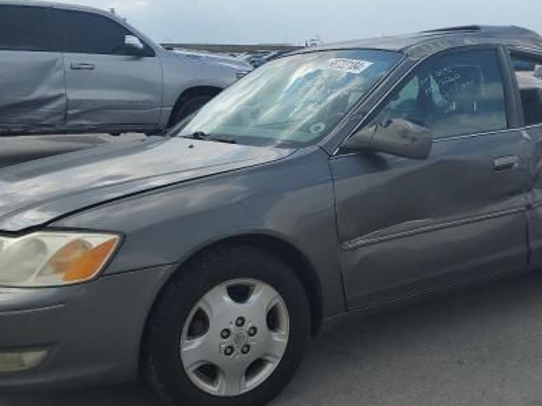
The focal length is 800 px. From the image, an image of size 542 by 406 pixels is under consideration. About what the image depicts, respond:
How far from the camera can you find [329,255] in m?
3.40

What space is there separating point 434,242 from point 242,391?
117cm

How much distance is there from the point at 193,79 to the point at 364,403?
749 cm

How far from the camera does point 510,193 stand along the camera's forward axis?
13.1 ft

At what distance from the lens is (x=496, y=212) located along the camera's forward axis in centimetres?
394

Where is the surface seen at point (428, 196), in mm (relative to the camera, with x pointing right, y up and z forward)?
(737, 32, 3698)

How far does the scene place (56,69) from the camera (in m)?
9.45

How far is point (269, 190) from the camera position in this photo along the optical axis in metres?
3.27

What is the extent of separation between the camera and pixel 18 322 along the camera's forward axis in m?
2.81

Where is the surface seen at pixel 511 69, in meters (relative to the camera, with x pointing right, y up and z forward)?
(1.28, 0.71, 4.20)

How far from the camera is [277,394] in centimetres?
334

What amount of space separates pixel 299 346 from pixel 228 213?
2.18 ft

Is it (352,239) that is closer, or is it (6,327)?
(6,327)

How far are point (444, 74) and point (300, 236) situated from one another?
1284 mm

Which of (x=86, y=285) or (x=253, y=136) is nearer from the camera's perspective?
(x=86, y=285)

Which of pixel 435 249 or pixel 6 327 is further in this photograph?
pixel 435 249

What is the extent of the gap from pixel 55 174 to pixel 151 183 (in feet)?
2.01

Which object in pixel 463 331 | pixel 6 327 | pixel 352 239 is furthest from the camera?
pixel 463 331

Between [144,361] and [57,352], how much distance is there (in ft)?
1.11

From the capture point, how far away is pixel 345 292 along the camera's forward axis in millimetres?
3485

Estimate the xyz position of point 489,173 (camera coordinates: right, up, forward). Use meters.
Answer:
(1.09, 0.15, 3.92)

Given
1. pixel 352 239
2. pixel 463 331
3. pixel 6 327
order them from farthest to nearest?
pixel 463 331, pixel 352 239, pixel 6 327

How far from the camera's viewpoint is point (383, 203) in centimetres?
356
